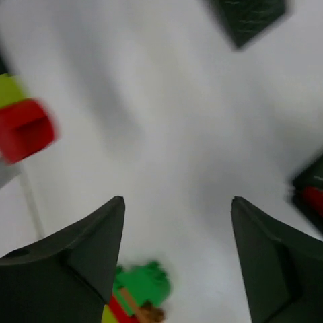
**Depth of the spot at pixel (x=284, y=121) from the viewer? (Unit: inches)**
11 in

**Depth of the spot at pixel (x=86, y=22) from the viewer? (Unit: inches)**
18 in

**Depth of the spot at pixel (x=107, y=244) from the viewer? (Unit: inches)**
5 in

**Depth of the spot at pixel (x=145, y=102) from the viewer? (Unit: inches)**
15 in

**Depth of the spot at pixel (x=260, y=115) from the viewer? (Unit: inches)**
12 in

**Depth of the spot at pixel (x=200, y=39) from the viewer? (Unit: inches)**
14 in

